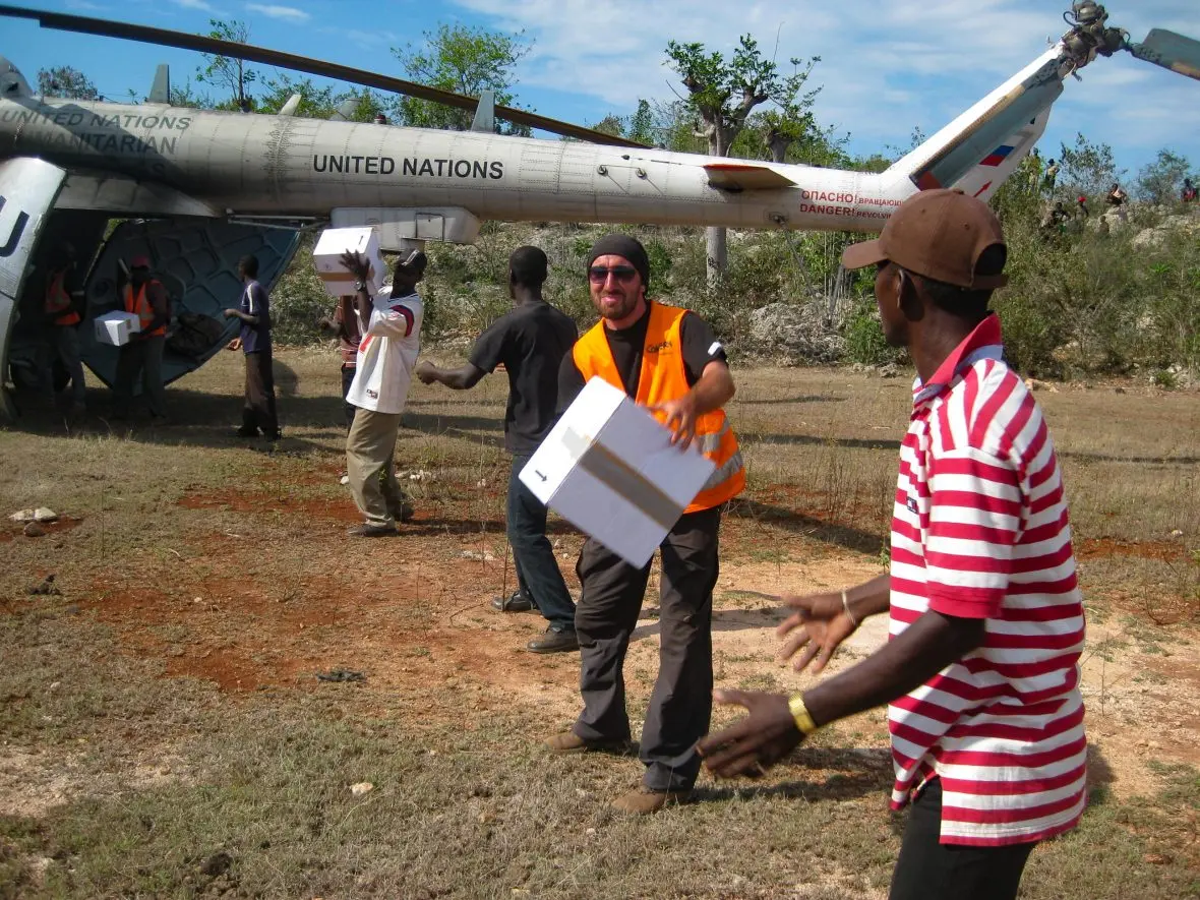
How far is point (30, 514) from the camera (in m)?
7.36
